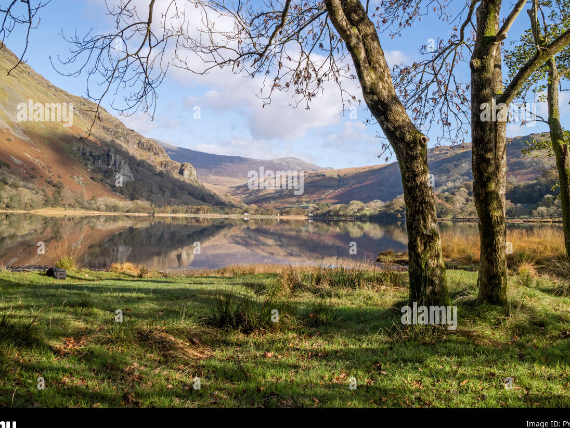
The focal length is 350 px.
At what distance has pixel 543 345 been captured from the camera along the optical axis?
4.64 meters

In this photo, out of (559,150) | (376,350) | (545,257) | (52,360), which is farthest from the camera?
(545,257)

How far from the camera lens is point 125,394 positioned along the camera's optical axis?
3.24 meters

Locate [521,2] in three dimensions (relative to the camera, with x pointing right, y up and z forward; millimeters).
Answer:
(3867, 3449, 5706)

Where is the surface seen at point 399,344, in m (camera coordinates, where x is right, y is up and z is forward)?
(1.51, -1.73, 4.69)

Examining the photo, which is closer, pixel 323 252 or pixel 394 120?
pixel 394 120

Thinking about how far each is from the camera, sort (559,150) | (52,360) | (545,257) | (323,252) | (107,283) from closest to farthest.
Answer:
(52,360) → (559,150) → (107,283) → (545,257) → (323,252)

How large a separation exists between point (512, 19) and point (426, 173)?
328 centimetres

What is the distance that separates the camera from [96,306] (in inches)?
235

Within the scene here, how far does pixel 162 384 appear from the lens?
350 cm

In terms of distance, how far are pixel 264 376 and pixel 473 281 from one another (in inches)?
301

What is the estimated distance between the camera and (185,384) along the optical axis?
3.52m

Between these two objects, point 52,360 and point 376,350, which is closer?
point 52,360

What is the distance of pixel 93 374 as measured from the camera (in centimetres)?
358

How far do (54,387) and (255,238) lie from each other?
4801cm

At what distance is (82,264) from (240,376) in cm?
1897

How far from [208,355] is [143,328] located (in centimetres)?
115

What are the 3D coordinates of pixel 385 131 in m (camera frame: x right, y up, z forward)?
(1.48, 1.22, 5.13)

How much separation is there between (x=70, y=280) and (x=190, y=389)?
375 inches

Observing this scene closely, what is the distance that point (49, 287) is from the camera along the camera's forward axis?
27.1 ft

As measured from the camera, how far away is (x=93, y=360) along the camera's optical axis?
12.7 feet

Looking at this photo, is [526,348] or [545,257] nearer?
[526,348]

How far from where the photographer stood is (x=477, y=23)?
6034 millimetres
